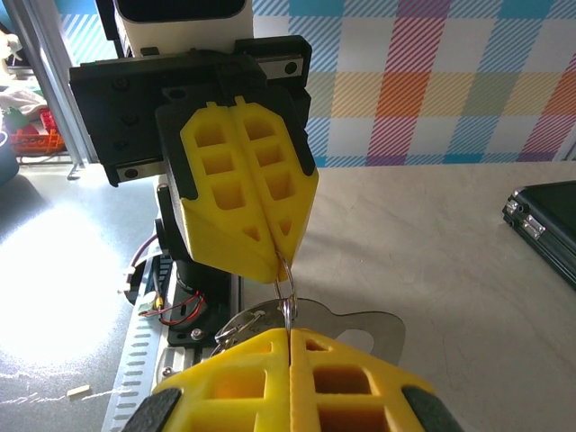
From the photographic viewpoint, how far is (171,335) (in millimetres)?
401

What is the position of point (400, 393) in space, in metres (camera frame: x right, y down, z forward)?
(0.020, 0.031, 0.061)

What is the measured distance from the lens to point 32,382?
36.4 centimetres

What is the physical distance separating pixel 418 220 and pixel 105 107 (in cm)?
52.8

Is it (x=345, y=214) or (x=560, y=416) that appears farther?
(x=345, y=214)

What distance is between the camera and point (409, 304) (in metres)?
0.451

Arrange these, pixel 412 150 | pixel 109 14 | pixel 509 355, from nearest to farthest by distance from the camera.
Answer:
1. pixel 109 14
2. pixel 509 355
3. pixel 412 150

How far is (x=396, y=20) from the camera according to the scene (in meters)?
0.576

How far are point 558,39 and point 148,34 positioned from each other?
766mm

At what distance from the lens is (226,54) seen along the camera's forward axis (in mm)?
148

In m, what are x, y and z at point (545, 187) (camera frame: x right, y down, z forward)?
(0.405, -0.046, 0.542)

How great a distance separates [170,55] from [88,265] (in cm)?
43.1

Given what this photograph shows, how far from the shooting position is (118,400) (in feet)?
1.165

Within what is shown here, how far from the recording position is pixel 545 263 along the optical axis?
0.509 metres

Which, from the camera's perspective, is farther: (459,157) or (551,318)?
(459,157)

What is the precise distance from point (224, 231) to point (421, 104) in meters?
0.673

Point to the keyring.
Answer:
(286, 292)

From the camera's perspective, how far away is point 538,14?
593 mm
